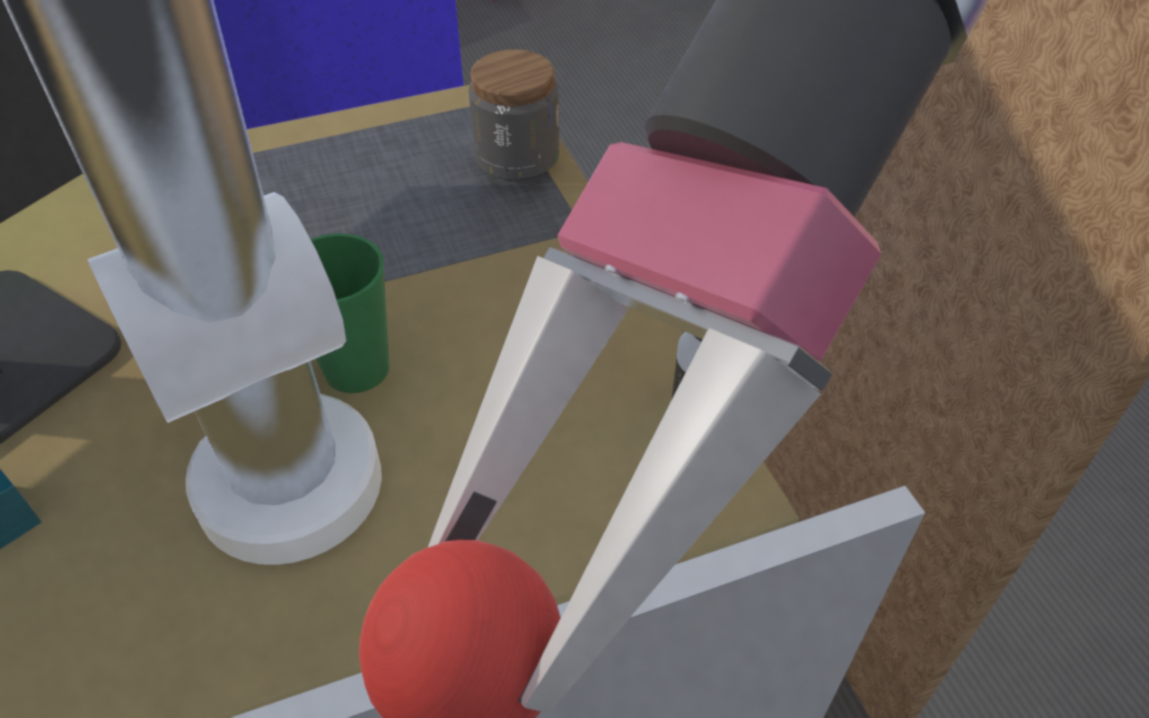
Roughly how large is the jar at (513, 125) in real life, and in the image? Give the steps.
True size ~ 12.3 cm
Endpoints: (511, 49), (516, 179)
Size in pixels = sqrt((516 - 511)**2 + (179 - 49)**2) = 130 px
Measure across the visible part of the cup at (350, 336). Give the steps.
True size ~ 12.5 cm
Endpoints: (346, 234), (353, 392)
Size in pixels = sqrt((353 - 346)**2 + (392 - 234)**2) = 158 px
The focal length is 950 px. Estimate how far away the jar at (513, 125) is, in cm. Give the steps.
Depth = focal length * true size / size in pixels = 950 * 12.3 / 130 = 89.9 cm
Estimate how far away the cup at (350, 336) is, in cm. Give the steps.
Depth = focal length * true size / size in pixels = 950 * 12.5 / 158 = 75.2 cm
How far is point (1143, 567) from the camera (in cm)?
141.4
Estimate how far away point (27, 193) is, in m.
0.74
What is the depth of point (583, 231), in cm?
30.9
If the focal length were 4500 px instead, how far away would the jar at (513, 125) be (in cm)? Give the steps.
Depth = focal length * true size / size in pixels = 4500 * 12.3 / 130 = 425.8 cm
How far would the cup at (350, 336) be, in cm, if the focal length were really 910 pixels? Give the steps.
Depth = focal length * true size / size in pixels = 910 * 12.5 / 158 = 72.0 cm
